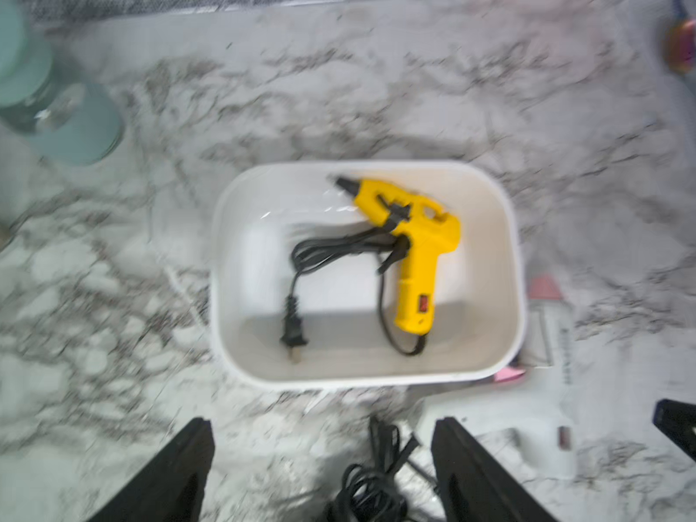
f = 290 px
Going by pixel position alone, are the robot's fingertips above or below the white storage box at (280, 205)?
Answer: below
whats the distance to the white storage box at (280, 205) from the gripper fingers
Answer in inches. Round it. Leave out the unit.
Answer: 9
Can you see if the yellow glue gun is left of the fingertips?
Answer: no
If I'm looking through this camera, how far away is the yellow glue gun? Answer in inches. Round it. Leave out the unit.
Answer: 10
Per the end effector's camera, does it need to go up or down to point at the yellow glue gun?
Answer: up
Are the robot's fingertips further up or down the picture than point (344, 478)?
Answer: up
